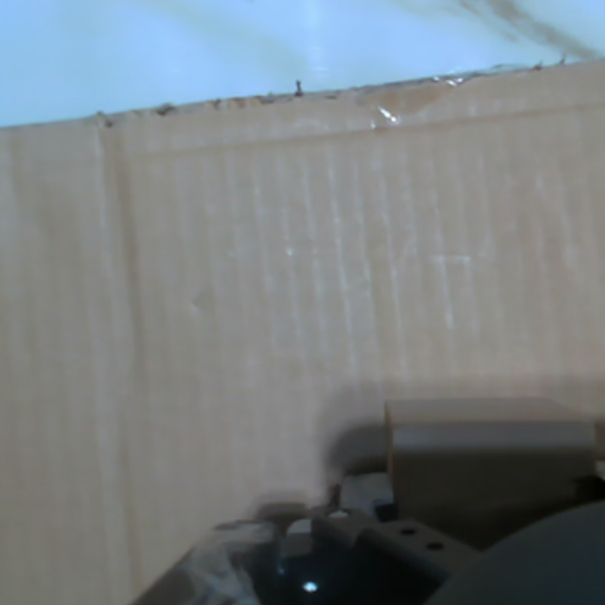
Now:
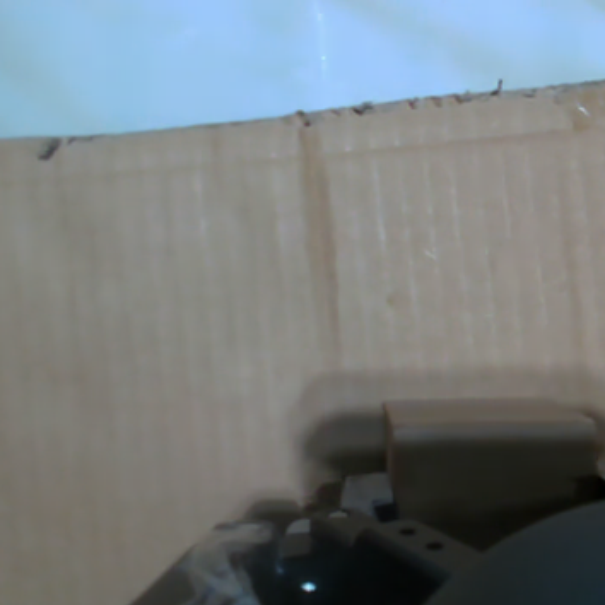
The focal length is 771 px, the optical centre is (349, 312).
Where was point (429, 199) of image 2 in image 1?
[233, 200]
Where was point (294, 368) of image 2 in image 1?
[99, 370]
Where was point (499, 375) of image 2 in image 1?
[304, 373]
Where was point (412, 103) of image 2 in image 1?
[215, 104]
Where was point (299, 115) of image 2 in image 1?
[101, 116]
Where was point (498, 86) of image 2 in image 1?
[297, 87]
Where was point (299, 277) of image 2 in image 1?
[103, 279]
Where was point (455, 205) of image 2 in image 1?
[259, 206]
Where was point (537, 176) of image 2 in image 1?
[340, 177]
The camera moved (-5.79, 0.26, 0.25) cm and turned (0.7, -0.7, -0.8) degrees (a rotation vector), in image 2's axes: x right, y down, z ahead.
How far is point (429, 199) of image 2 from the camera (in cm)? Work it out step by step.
Match in image 1: (233, 200)
Lens distortion: small
With the camera's turn undone = (233, 200) rotated by (-0.7, 0.7, 0.8) degrees = (244, 208)
Parallax in x = 244 − 429 = -185 px
Pixels from centre = 244 − 349 = -105 px
Depth = (focal length × move right − pixels from centre × move ahead) / parallax = (771 × (-5.79) − (-105) × 0.25) / (-185) = (-4464.09 − (-26.25)) / (-185) = -4437.84 / (-185) = 24.0 cm
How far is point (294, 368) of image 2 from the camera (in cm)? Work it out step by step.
Match in image 1: (99, 370)
Lens distortion: small
With the camera's turn undone = (99, 370) rotated by (-0.7, 0.7, 0.8) degrees = (108, 376)
Parallax in x = 108 − 294 = -186 px
Pixels from centre = 108 − 349 = -241 px
Depth = (focal length × move right − pixels from centre × move ahead) / parallax = (771 × (-5.79) − (-241) × 0.25) / (-186) = (-4464.09 − (-60.25)) / (-186) = -4403.84 / (-186) = 23.7 cm
